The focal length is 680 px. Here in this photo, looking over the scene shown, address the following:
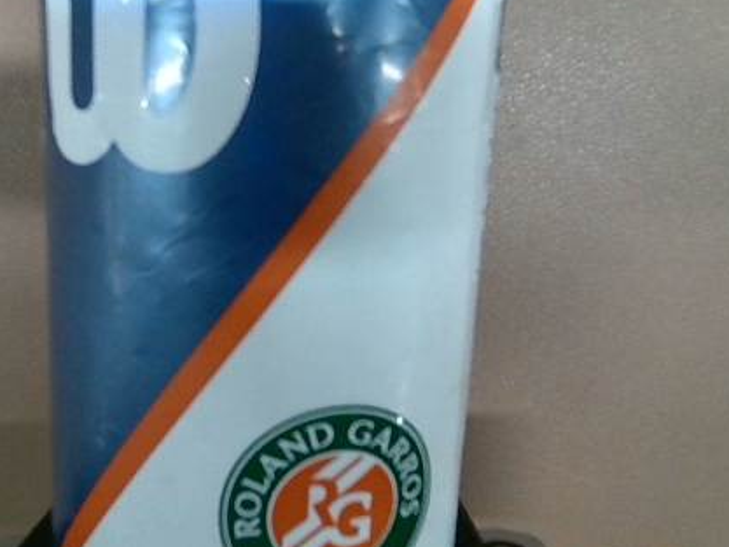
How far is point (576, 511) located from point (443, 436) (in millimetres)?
89

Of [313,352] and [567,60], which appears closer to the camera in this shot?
[313,352]

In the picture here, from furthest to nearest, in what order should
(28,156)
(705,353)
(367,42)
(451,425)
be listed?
(705,353) → (28,156) → (451,425) → (367,42)

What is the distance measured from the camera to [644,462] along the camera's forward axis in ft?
0.555

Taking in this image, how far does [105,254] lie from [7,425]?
100 millimetres

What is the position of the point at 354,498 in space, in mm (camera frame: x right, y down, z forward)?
(-2, 30, 93)

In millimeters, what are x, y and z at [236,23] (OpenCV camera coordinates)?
(-14, -28, 73)

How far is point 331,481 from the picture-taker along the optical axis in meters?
0.091

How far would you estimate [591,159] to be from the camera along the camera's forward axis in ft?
0.497

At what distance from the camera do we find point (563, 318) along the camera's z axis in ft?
0.523

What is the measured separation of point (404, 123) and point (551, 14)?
80 mm

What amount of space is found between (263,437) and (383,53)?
0.050m

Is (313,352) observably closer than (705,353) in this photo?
Yes

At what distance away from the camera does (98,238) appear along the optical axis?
0.082 meters

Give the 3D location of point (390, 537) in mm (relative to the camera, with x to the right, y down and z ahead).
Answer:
(3, 37, 97)

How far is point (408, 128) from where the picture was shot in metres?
0.082

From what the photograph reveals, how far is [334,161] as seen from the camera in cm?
7.9

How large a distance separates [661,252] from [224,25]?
12.0cm

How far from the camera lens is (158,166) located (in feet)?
0.254

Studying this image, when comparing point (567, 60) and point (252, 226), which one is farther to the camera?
point (567, 60)

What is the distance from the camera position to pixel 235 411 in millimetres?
85

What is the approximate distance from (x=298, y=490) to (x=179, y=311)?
1.12 inches

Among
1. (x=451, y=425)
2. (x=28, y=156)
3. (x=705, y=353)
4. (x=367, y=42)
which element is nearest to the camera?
(x=367, y=42)
